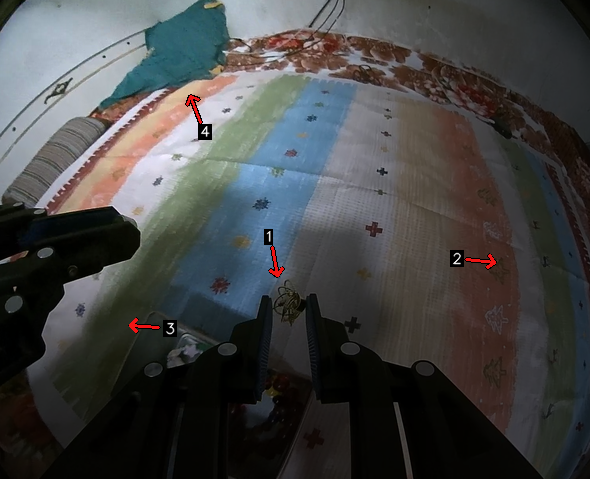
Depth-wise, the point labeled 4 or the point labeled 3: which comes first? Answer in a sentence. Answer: Comparing the point labeled 4 with the point labeled 3, the nearer to the camera is the point labeled 3.
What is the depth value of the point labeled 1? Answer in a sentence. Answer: The range from the camera to the point labeled 1 is 250 millimetres.
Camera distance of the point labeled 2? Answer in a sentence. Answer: From the lens, the point labeled 2 is about 242 millimetres away.
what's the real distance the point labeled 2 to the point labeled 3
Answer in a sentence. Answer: The 3D distance between the point labeled 2 and the point labeled 3 comes to 454 millimetres.
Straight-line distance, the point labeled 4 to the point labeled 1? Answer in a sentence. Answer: As the crow flies, the point labeled 4 to the point labeled 1 is 563 millimetres.
